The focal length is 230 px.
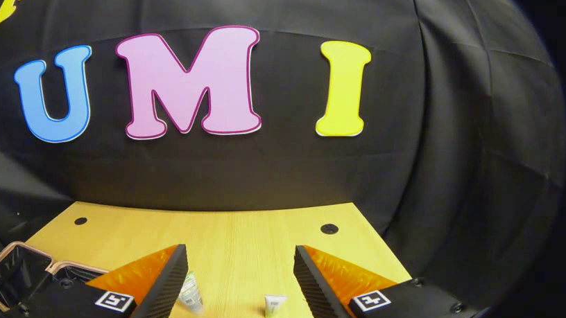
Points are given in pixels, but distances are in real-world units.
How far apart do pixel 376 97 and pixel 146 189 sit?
806 millimetres

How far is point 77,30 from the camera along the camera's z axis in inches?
12.76

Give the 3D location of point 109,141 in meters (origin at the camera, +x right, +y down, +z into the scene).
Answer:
(-0.496, -0.054, 0.499)

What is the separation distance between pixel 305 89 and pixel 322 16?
258mm

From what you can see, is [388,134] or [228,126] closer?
[228,126]

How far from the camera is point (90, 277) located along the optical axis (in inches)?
12.67

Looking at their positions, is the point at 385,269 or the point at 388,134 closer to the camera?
the point at 385,269

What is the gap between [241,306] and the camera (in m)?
0.37

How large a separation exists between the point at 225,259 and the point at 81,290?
52.0 cm

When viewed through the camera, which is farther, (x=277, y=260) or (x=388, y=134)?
(x=388, y=134)

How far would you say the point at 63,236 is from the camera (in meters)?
0.42

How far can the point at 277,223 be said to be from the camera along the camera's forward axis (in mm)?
682

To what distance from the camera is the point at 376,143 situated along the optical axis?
0.70m

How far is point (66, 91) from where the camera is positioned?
0.38m

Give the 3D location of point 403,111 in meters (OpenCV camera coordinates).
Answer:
(0.429, -0.177, 0.678)

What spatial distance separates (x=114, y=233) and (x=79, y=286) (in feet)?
2.24

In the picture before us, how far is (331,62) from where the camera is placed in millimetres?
562
